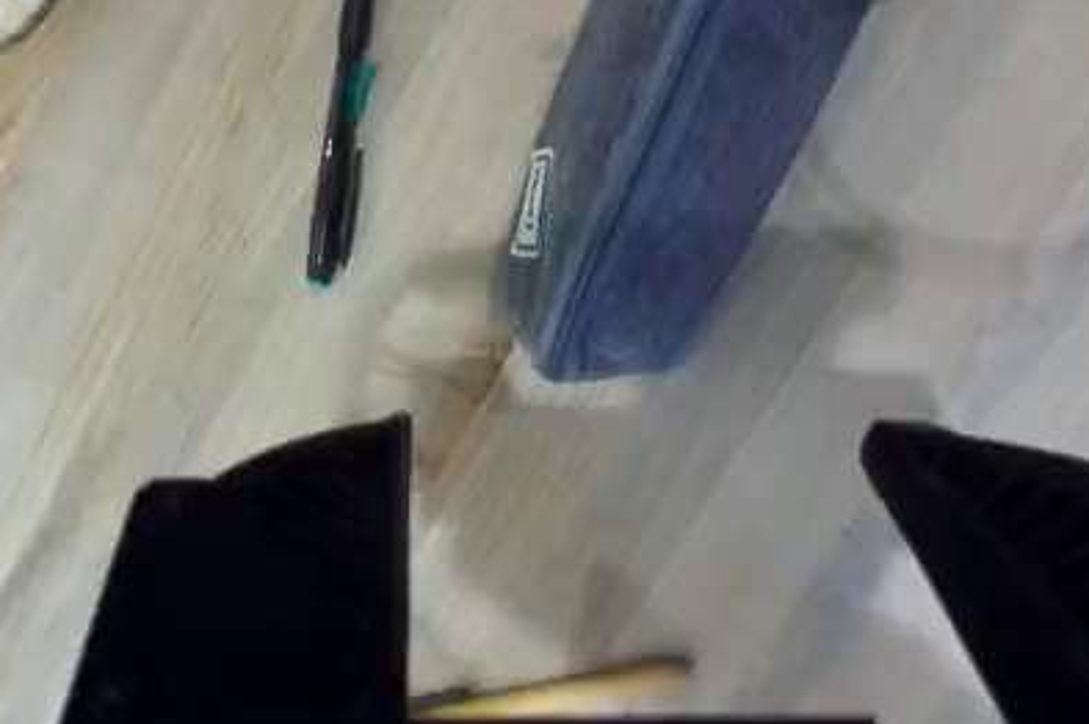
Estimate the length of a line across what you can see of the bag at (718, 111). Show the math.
Physical span ≈ 8.2 cm
Endpoints: (573, 45), (797, 148)
Span in the image = √((797 − 573)² + (148 − 45)²) = 247 px
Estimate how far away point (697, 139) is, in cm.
29.6
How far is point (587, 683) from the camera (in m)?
0.383
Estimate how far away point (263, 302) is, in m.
0.413
